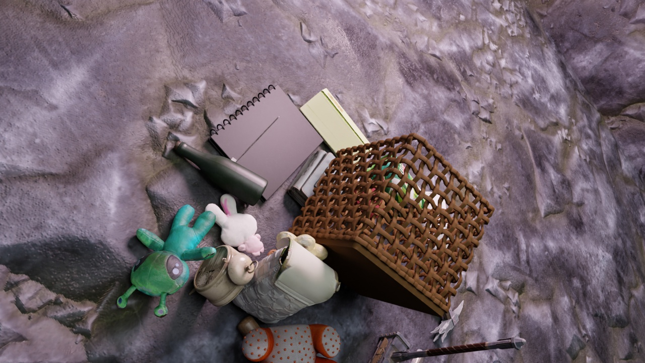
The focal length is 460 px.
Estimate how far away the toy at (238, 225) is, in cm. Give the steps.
Opposite edges: (223, 194), (258, 256)
Physical size ~ 12.5 cm
Size in pixels = sqrt((258 - 223)**2 + (256 - 194)**2) = 71 px
Depth = focal length * physical size / size in pixels = 460 * 12.5 / 71 = 81.0 cm
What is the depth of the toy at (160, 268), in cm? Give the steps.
Opposite edges: (189, 204), (157, 316)
Physical size ~ 18.0 cm
Size in pixels = sqrt((189 - 157)**2 + (316 - 204)**2) = 116 px
Depth = focal length * physical size / size in pixels = 460 * 18.0 / 116 = 71.4 cm
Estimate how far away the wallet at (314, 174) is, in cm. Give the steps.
Opposite edges: (328, 152), (295, 202)
Physical size ~ 12.6 cm
Size in pixels = sqrt((328 - 295)**2 + (202 - 152)**2) = 60 px
Depth = focal length * physical size / size in pixels = 460 * 12.6 / 60 = 96.6 cm
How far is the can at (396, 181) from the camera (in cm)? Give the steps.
Opposite edges: (381, 157), (423, 208)
Physical size ~ 15.4 cm
Size in pixels = sqrt((423 - 381)**2 + (208 - 157)**2) = 66 px
Depth = focal length * physical size / size in pixels = 460 * 15.4 / 66 = 107.3 cm
